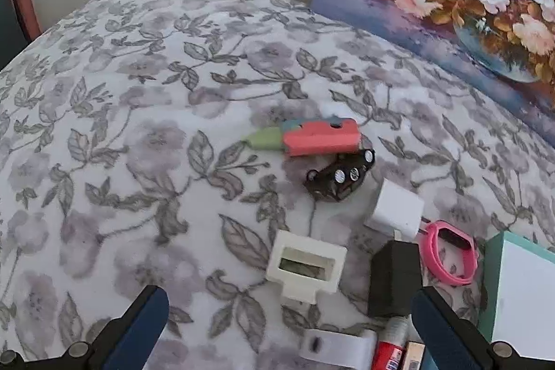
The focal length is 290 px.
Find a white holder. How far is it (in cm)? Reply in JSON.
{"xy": [306, 265], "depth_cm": 21.8}
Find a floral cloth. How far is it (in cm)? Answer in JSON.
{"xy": [102, 172], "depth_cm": 23.1}
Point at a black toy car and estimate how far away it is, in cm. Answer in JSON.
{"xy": [337, 181], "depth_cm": 21.5}
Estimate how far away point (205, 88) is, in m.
0.290
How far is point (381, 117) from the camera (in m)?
0.292
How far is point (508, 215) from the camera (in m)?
0.263
